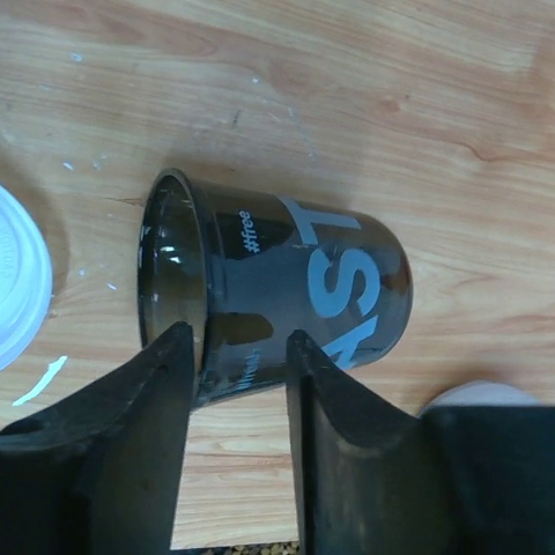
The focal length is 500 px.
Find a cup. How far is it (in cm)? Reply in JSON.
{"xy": [267, 265], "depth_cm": 15.5}
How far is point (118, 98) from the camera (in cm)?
19.2
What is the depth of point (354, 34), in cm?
20.6
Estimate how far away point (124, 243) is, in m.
0.213
